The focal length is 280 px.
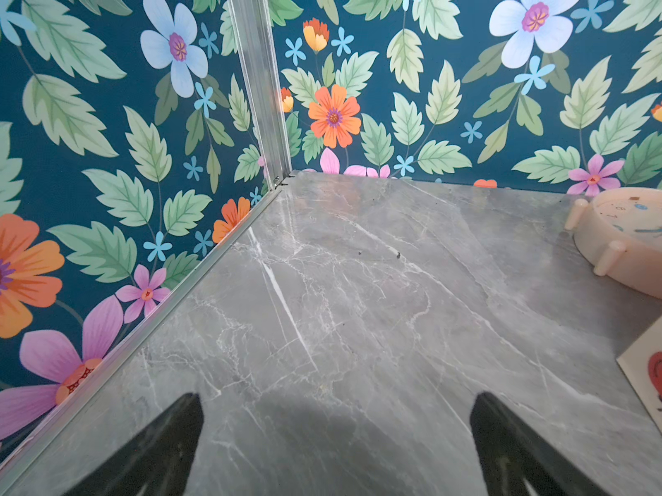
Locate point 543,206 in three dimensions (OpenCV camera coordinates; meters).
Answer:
(0.264, -0.048, 0.335)

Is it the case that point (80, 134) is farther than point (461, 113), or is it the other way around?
point (461, 113)

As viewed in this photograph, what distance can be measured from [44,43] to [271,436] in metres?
0.31

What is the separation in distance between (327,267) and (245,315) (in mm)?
88

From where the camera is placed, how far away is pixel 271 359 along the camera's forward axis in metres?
0.21

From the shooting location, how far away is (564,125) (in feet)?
1.14

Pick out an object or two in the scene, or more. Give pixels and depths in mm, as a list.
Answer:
- cream clock (654, 240): 233 mm

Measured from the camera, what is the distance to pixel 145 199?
0.999 ft

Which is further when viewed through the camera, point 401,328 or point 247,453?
point 401,328

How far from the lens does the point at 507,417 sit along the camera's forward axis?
0.08 metres

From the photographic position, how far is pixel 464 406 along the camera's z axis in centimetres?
17.3

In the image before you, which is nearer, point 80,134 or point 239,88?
point 80,134

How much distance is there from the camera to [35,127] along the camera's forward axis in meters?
0.22

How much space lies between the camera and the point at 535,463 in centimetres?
6.3

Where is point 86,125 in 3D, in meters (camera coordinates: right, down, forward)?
(-0.211, -0.099, 0.248)

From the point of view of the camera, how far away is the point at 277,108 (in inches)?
18.07

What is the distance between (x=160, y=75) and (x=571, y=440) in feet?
1.48

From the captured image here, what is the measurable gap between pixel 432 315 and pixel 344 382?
9.0 cm
